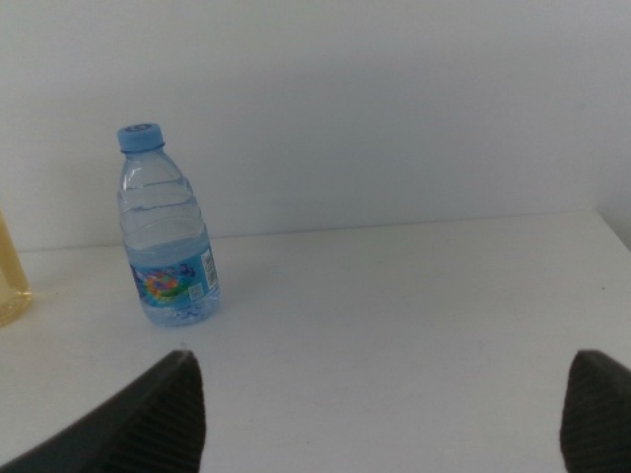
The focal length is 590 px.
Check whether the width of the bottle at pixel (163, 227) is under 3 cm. No.
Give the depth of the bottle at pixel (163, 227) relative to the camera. Its depth is about 47.6 cm.
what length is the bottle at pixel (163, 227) Probably 16.9 cm.
